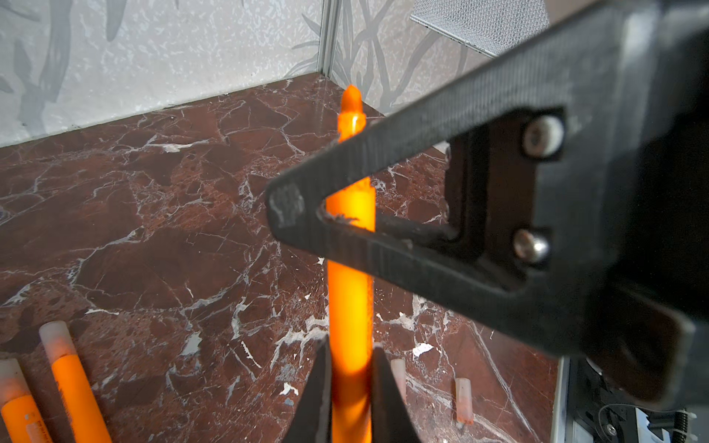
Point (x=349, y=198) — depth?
7.1 centimeters
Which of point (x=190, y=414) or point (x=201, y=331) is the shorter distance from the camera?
Point (x=190, y=414)
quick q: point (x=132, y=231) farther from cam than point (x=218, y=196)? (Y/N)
N
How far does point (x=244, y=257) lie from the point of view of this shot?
30.6 centimeters
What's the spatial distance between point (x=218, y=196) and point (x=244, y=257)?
10.7 centimeters
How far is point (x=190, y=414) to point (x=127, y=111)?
47.6 centimeters
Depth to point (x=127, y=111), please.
43.5 centimeters
